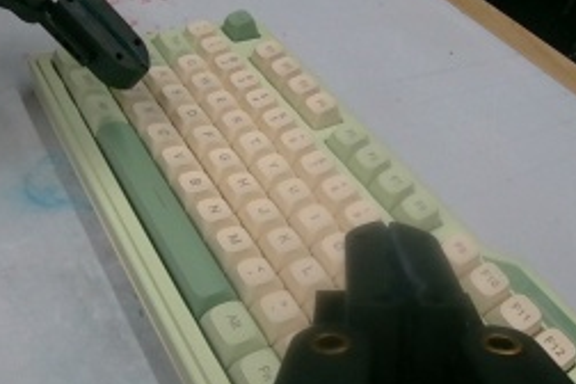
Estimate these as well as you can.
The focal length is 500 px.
How far away does the dark green space bar at pixel 200,280 sit from the point where this was shot? Answer in centimetres. No need to be exact. Use a full sentence. -> Looking through the camera, the dark green space bar at pixel 200,280 is about 19 centimetres away.
If I'm looking through this camera, how far away is the keyboard at pixel 234,168? Answer in centimetres. No need to be exact. Use a full sentence. -> The keyboard at pixel 234,168 is at a depth of 24 centimetres.
Check whether the width of the dark green space bar at pixel 200,280 is under 2.9 centimetres. True or false? -> True.
